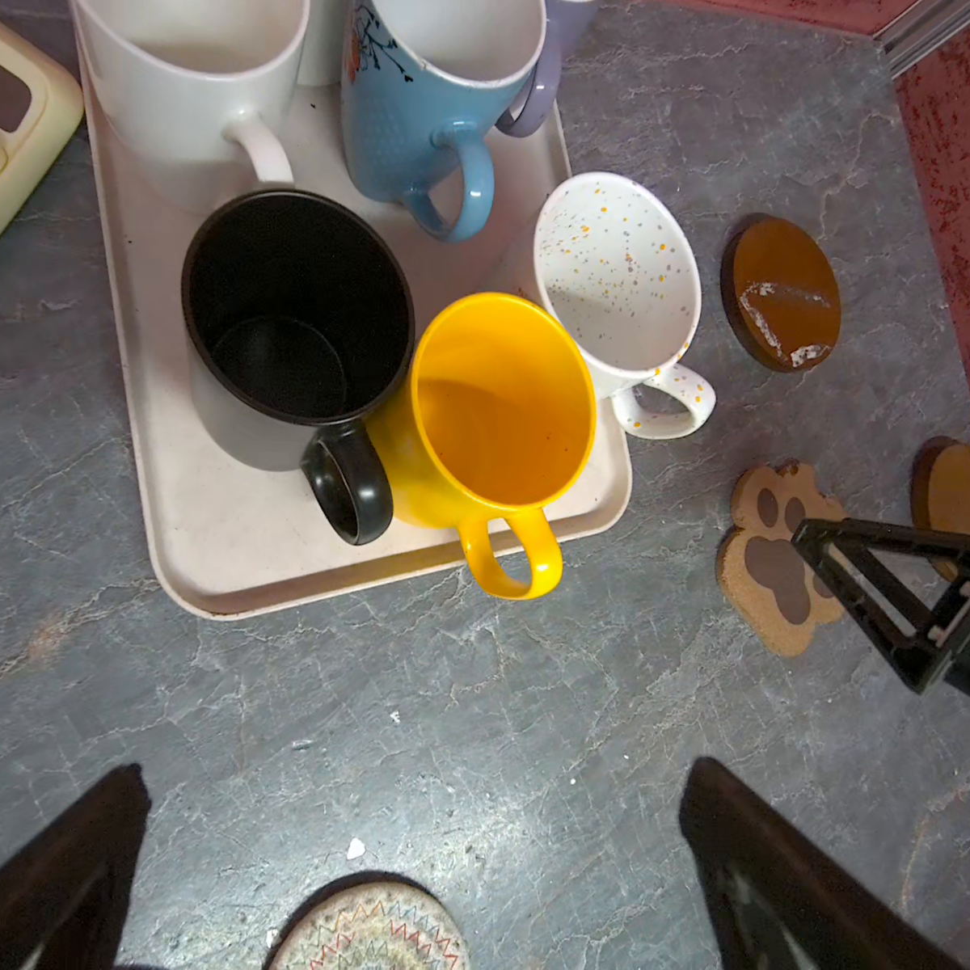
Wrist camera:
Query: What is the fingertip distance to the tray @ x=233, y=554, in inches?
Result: About 7.5 in
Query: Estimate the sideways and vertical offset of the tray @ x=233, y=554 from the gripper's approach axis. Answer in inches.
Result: Left: 3.3 in, down: 2.4 in
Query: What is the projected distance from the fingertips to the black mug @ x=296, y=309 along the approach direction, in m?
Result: About 0.219 m
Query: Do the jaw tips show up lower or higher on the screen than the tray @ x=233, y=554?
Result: Lower
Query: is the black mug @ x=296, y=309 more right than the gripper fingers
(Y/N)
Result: N
